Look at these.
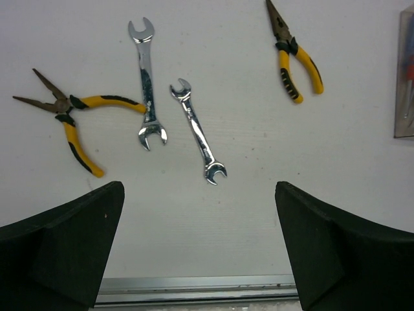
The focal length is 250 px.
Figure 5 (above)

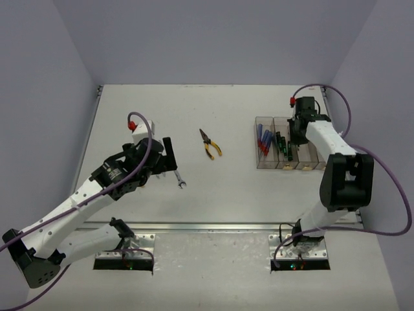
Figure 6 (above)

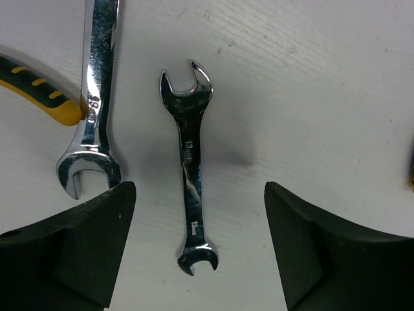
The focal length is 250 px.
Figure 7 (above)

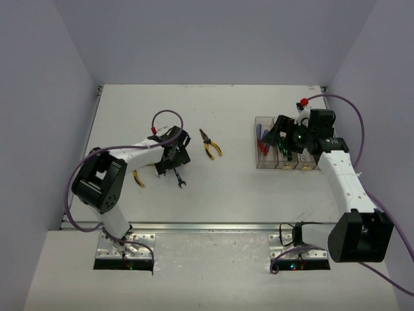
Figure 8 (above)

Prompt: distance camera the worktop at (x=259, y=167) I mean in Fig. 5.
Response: About 375mm

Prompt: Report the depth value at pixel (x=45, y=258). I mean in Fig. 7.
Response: About 69mm

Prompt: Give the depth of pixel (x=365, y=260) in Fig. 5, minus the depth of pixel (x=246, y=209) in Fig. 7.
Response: -116mm

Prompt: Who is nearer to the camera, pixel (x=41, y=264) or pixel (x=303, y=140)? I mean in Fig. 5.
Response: Pixel (x=41, y=264)

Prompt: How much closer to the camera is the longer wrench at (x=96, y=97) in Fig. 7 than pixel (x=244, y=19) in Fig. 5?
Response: 242mm

